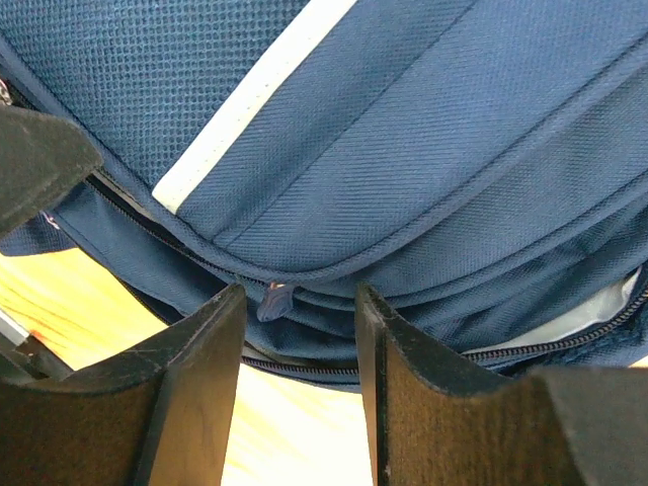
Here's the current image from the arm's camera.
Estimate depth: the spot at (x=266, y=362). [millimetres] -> 176 millimetres
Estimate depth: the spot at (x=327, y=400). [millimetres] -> 215 millimetres
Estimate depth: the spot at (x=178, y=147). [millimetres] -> 119 millimetres
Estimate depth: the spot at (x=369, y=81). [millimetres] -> 103 millimetres
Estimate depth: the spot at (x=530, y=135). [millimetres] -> 101 millimetres
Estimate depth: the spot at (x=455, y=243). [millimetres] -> 133 millimetres
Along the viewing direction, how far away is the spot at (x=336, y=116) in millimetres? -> 107 millimetres
